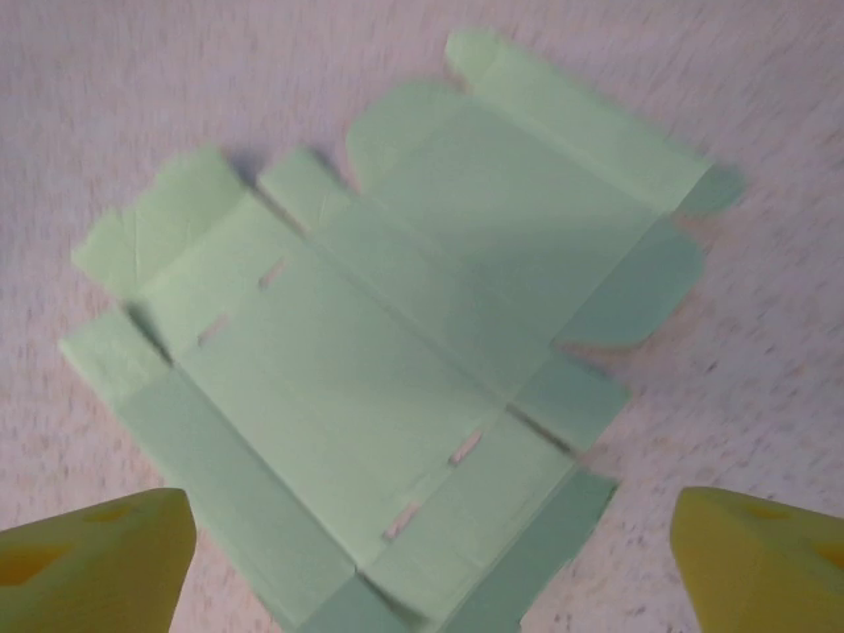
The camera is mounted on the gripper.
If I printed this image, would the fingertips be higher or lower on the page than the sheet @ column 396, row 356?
lower
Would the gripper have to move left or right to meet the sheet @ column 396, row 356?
left
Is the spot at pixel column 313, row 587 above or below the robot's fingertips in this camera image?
below
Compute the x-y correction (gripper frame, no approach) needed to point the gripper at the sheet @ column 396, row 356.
0.6 inches to the left, 2.5 inches down
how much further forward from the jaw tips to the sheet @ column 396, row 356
approx. 6.4 inches
